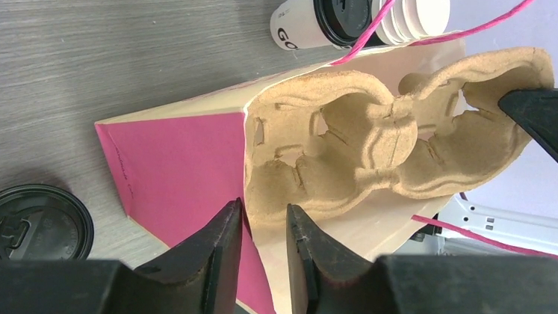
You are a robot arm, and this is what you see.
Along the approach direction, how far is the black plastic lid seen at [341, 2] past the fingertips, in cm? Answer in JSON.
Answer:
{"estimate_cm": 30.5}
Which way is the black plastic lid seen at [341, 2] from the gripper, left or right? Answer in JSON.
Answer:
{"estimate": "right"}
